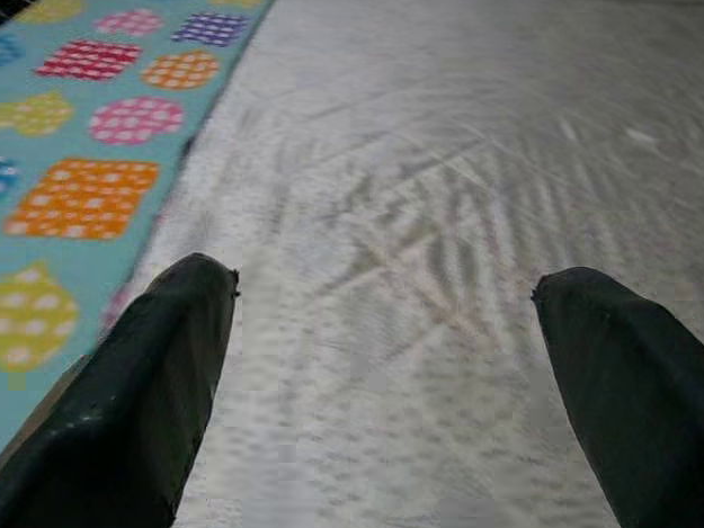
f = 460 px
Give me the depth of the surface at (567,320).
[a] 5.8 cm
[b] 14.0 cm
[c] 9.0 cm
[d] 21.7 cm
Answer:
[c]
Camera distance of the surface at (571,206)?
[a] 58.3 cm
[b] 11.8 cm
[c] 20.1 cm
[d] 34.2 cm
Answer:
[a]
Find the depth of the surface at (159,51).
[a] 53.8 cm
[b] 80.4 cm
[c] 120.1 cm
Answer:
[b]
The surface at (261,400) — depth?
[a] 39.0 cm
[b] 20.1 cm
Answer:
[a]
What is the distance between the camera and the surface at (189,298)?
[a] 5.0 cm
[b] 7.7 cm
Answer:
[b]
